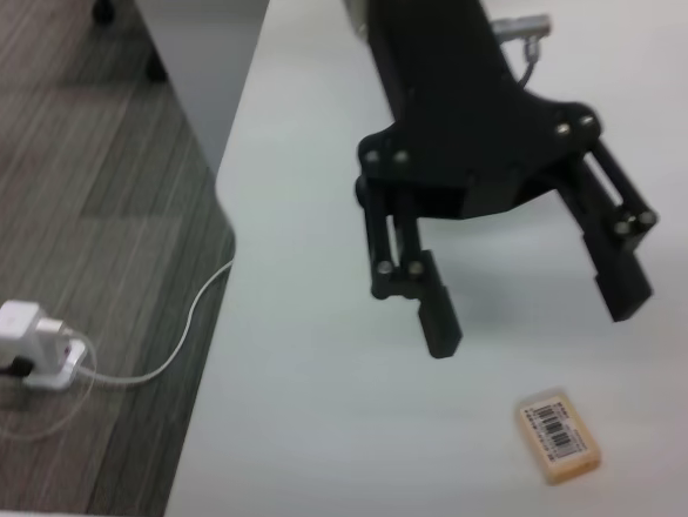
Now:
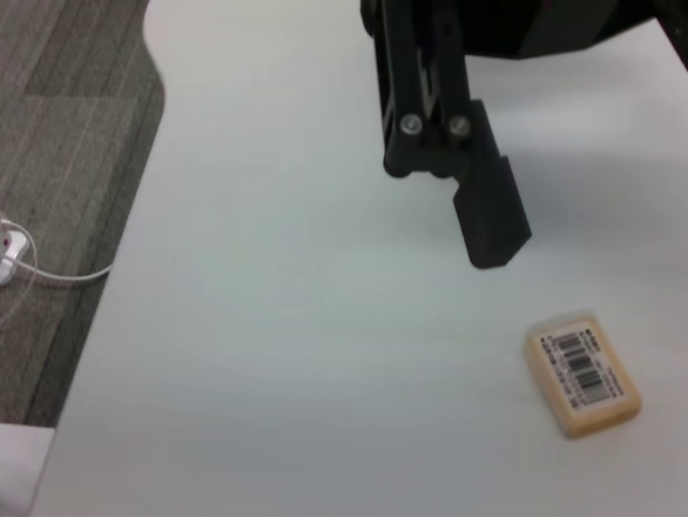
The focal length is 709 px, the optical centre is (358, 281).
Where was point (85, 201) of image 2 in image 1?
[137, 310]
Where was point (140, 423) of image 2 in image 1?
[236, 486]
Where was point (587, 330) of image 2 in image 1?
[559, 403]
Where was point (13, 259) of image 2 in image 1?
[73, 365]
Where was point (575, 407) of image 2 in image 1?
[552, 460]
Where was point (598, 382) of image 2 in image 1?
[567, 441]
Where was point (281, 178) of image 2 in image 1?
[328, 299]
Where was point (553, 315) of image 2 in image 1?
[535, 393]
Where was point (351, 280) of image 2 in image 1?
[385, 373]
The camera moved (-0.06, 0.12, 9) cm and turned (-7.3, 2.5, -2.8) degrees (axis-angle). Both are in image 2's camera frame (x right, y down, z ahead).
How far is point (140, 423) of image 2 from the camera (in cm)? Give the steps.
In image 1: (236, 486)
Lens distortion: small
With the camera's turn undone = (236, 486) rotated by (7.3, -2.5, 2.8) degrees = (200, 386)
Disparity in x = 200 − 140 = 60 px
Pixels from centre = 200 − 358 = -158 px
Depth = (focal length × move right − pixels from centre × move ahead) / disparity = (709 × (-0.06) − (-158) × 9) / 60 = (-42.54 − (-1422)) / 60 = 1379.46 / 60 = 23.0 cm
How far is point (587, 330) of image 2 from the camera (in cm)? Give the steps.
In image 1: (559, 403)
Lens distortion: small
With the camera's turn undone = (559, 403) rotated by (7.3, -2.5, 2.8) degrees = (519, 319)
Disparity in x = 519 − 587 = -68 px
Pixels from centre = 519 − 358 = 161 px
Depth = (focal length × move right − pixels from centre × move ahead) / disparity = (709 × (-0.06) − 161 × 9) / (-68) = (-42.54 − 1449) / (-68) = -1491.54 / (-68) = 21.9 cm
